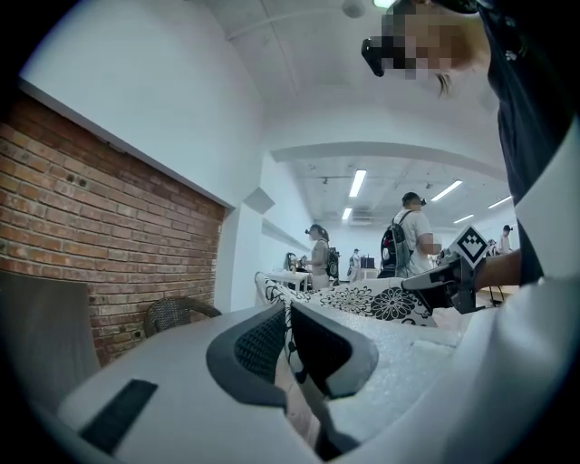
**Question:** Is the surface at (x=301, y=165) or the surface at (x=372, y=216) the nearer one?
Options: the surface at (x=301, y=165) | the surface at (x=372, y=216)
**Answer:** the surface at (x=301, y=165)

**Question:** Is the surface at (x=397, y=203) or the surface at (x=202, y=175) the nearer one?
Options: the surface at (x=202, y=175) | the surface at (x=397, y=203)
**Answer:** the surface at (x=202, y=175)

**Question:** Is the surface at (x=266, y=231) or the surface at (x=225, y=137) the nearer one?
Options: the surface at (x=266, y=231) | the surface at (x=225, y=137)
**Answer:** the surface at (x=225, y=137)

